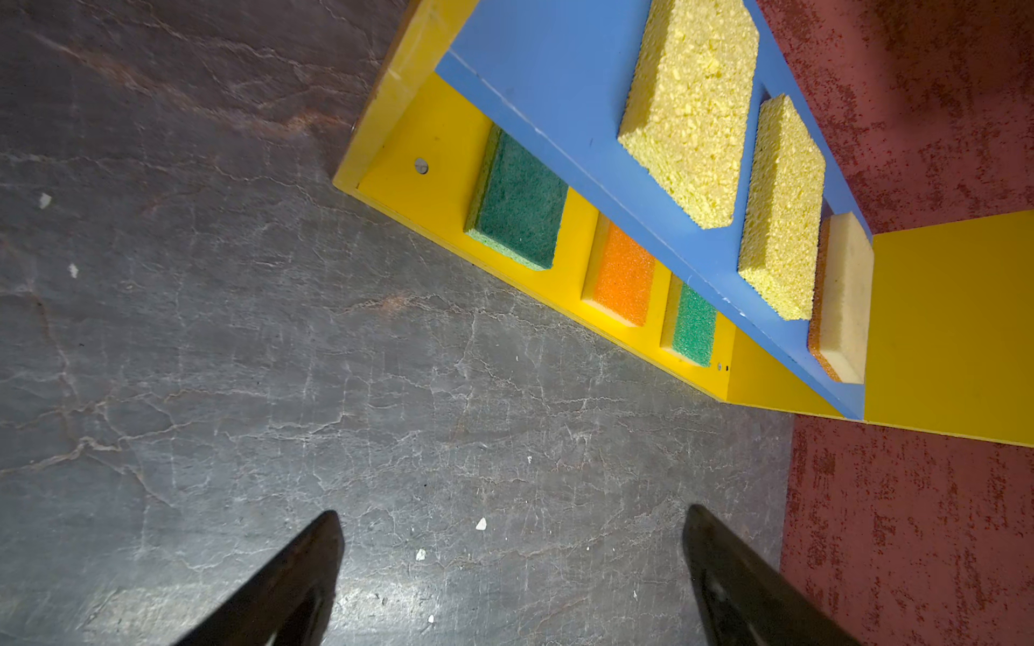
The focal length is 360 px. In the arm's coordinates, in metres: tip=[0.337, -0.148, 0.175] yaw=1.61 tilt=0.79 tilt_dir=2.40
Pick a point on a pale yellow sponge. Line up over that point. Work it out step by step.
Pale yellow sponge: pixel (684, 124)
Spot straight below the gripper: (355, 422)
Error right in the picture: about 0.098 m
Error up in the picture: about 0.136 m
Picture right, in the arm's axes = (cos(yaw), sin(yaw)) = (cos(1.61), sin(1.61)) = (-0.039, 0.999)
Picture up, in the arm's axes = (-sin(yaw), cos(yaw)) = (-0.999, -0.039)
Move = error right * picture right + error up * picture up = 0.098 * (-0.039, 0.999) + 0.136 * (-0.999, -0.039) = (-0.140, 0.093) m
New position = tip + move = (0.337, -0.148) + (-0.140, 0.093) = (0.197, -0.055) m
Length of the move = sqrt((-0.140)^2 + 0.093^2) = 0.168 m
Lined up to begin with (within 0.02 m)? 0.168 >= 0.02, so no
